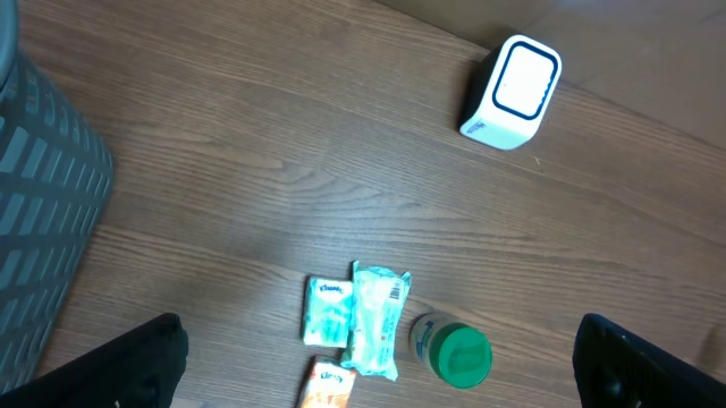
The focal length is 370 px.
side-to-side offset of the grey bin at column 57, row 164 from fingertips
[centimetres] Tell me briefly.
For the grey bin at column 57, row 164: 22.1 cm left.
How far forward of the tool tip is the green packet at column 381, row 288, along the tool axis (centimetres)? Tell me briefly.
Something like 28.4 cm.
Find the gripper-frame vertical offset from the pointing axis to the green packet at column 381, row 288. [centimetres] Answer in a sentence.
You'd move 21.3 cm down.
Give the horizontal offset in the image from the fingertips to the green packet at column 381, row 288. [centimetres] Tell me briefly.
2.1 cm right or so.
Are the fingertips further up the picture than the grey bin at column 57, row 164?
No.
